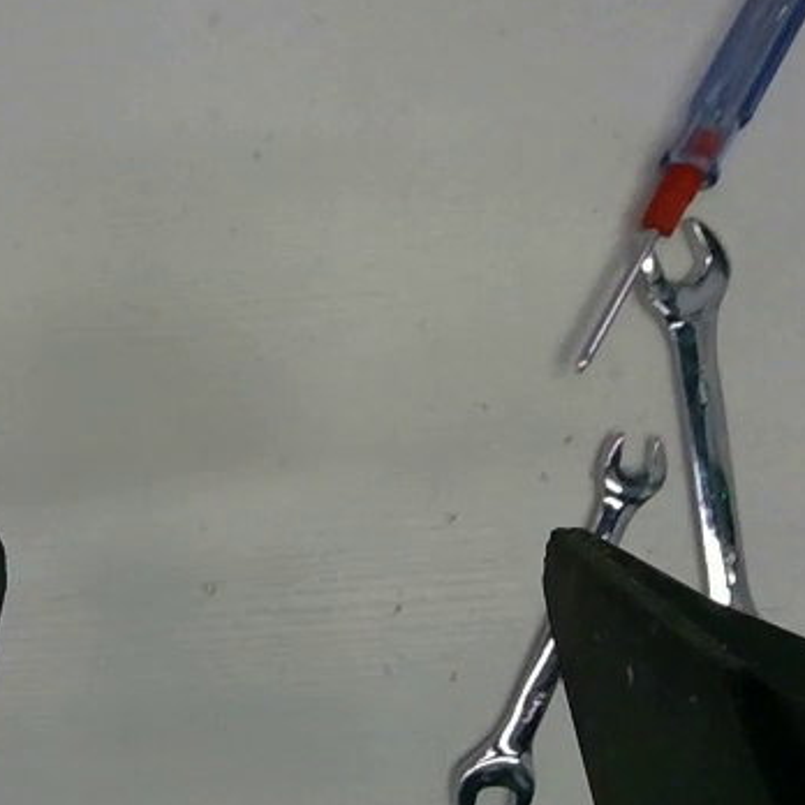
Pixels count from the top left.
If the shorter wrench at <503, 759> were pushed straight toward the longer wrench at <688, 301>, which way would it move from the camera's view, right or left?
Right.
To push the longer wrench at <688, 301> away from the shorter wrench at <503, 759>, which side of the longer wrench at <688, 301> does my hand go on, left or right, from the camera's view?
Left.
